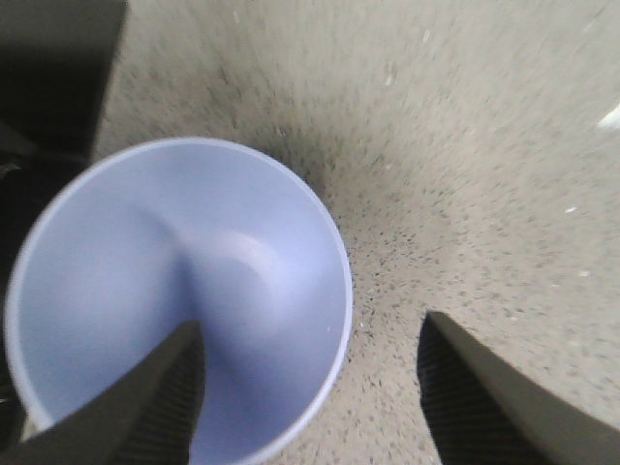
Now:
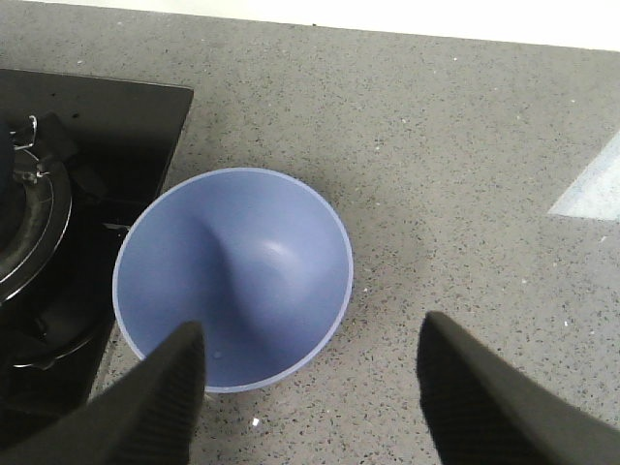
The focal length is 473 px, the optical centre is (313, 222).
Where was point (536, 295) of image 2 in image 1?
[599, 293]
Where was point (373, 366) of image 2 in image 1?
[381, 394]
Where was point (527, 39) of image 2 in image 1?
out of view
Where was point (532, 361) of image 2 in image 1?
[589, 384]
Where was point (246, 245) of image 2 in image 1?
[210, 236]
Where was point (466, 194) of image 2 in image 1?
[510, 147]
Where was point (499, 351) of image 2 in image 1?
[546, 370]
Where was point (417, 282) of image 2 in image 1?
[440, 278]
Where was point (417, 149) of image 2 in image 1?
[443, 81]
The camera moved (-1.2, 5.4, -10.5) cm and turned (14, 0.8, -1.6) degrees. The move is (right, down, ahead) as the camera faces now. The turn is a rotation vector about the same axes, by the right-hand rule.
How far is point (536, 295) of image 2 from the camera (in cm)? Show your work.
In image 1: (599, 293)
Lens distortion: small
With the camera's turn undone = (599, 293) rotated by (-14, -0.8, 1.6) degrees = (606, 426)
Shift in y = 426 - 295 = 131 px
Pixels from centre = 426 - 222 = 204 px
Depth = (focal length · move down - pixels from centre · move ahead) / shift = (473 · 5.4 - 204 · (-10.5)) / 131 = (2554.2 - (-2142)) / 131 = 4696.2 / 131 = 35.8 cm
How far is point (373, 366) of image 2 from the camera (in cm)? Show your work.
In image 1: (381, 394)
Lens distortion: small
With the camera's turn undone = (381, 394) rotated by (-14, -0.8, 1.6) degrees = (376, 542)
Shift in y = 542 - 366 = 176 px
Pixels from centre = 542 - 222 = 320 px
Depth = (focal length · move down - pixels from centre · move ahead) / shift = (473 · 5.4 - 320 · (-10.5)) / 176 = (2554.2 - (-3360)) / 176 = 5914.2 / 176 = 33.6 cm
